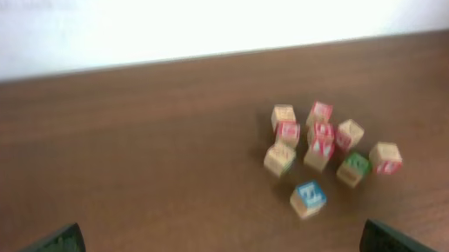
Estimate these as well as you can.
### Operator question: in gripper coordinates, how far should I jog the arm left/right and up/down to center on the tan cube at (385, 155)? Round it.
right by 23 centimeters, down by 13 centimeters

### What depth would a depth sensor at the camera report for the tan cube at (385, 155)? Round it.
approx. 41 centimeters

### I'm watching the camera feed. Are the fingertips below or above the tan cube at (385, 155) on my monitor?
below

